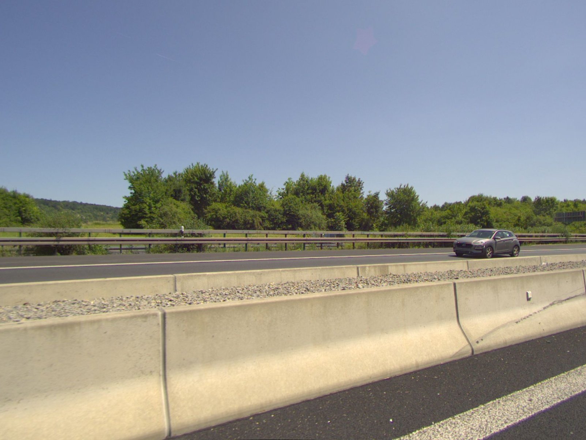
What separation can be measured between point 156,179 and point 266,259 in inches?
1265

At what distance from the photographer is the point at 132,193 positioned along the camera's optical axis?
38.8 m

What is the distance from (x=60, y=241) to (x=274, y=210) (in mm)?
31461

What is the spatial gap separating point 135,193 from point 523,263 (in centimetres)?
3816

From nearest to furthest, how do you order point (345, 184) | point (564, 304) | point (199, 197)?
1. point (564, 304)
2. point (199, 197)
3. point (345, 184)

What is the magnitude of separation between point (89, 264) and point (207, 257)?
14.3 ft

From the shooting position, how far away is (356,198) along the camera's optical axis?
53859mm

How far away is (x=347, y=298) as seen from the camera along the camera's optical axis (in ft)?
11.9

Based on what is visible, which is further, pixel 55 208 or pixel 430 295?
pixel 55 208

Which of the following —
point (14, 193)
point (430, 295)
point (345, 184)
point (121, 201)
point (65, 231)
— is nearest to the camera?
point (430, 295)

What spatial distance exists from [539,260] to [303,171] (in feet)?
145

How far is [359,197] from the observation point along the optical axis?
5658cm

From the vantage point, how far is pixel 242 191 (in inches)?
1828

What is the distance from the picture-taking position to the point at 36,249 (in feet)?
50.6

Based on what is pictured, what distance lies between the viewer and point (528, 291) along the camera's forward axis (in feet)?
17.9

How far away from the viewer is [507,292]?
5261 mm

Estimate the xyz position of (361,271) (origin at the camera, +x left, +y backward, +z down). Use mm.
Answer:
(-1343, -7129, 969)

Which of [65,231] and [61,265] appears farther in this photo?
[65,231]

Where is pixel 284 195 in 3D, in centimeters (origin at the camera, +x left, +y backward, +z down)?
(121, -4764, -306)

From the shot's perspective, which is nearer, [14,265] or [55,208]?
[14,265]

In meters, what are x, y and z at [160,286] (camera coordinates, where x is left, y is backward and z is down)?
(1.86, -5.00, 0.90)

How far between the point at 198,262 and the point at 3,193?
69080 millimetres

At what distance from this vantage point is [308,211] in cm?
4764
